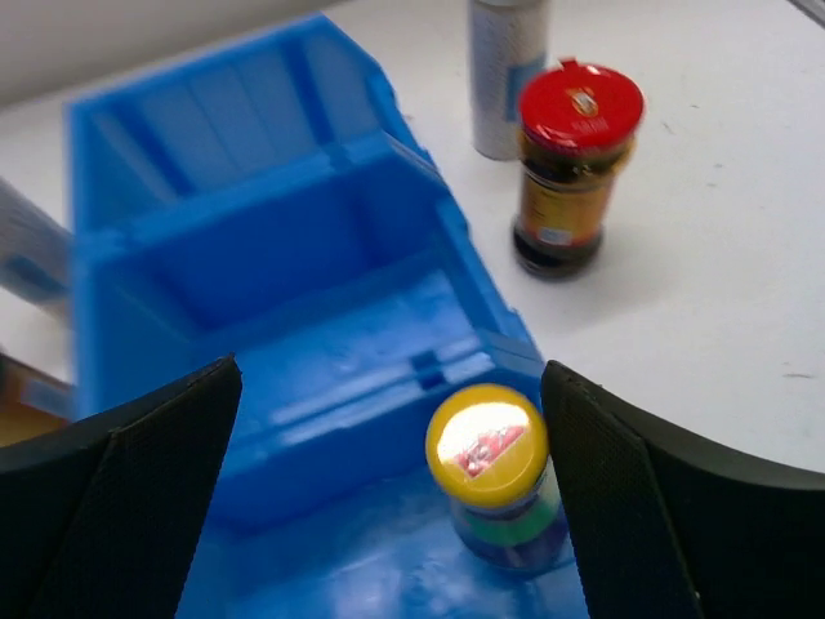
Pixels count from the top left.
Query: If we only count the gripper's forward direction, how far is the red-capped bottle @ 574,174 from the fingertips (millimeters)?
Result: 158 mm
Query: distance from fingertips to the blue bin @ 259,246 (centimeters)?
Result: 21.5 cm
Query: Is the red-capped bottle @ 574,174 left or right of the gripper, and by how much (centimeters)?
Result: 9.5 cm right
